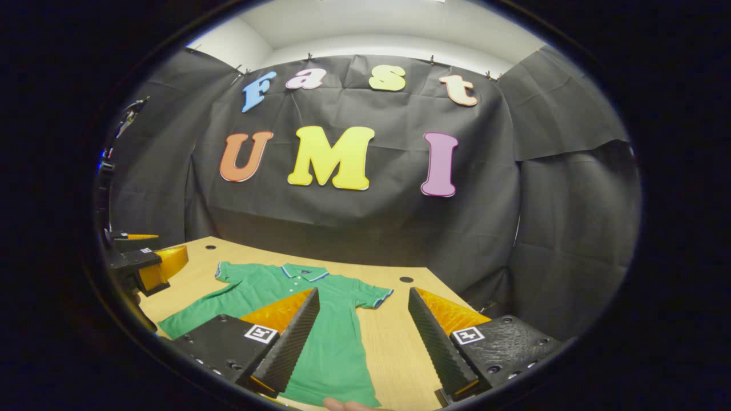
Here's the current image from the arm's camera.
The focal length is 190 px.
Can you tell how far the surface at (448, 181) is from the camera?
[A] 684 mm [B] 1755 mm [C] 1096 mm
A

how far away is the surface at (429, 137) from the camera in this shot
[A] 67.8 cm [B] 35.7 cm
A

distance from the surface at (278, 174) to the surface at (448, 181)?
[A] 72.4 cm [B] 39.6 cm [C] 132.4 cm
A

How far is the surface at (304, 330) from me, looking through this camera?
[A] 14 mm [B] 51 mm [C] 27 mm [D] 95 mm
D

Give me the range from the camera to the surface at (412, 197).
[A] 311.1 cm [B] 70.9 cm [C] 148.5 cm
B

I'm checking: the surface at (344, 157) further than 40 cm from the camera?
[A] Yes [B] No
A

